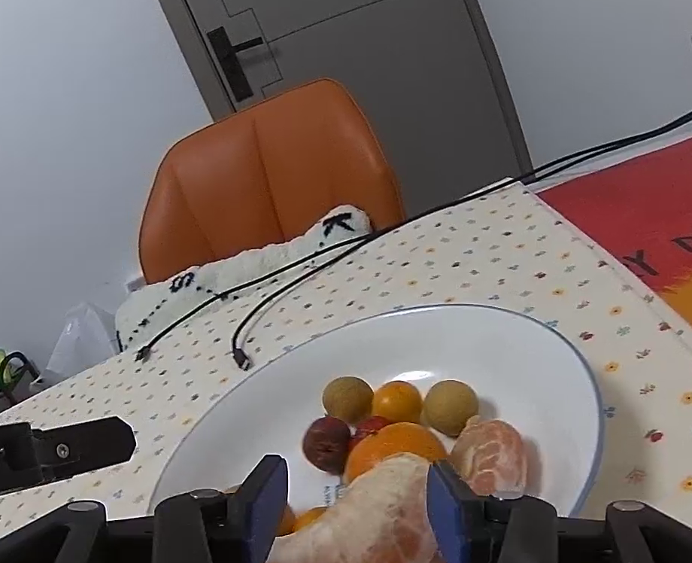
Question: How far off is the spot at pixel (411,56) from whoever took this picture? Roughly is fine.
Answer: 161 centimetres.

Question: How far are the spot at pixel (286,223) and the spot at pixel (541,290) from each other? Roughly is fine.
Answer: 62 centimetres.

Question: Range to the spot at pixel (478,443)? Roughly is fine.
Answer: 21 centimetres.

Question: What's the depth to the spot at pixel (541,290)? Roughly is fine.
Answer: 35 centimetres.

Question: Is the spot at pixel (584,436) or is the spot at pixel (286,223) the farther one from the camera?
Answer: The spot at pixel (286,223).

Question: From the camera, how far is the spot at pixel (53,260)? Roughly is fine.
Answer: 170 centimetres.

